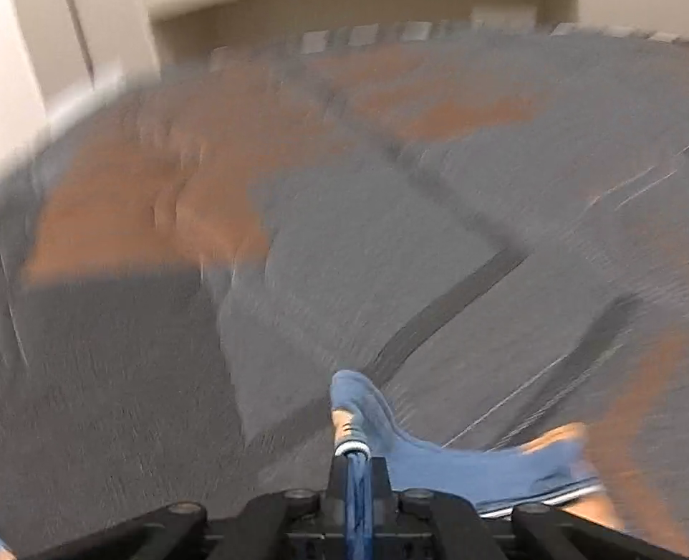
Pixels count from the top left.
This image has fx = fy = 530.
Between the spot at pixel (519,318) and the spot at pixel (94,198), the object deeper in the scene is the spot at pixel (94,198).
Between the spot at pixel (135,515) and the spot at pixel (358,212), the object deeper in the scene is the spot at pixel (358,212).
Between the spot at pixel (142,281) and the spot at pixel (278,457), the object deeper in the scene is the spot at pixel (142,281).
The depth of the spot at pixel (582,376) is 10 inches.
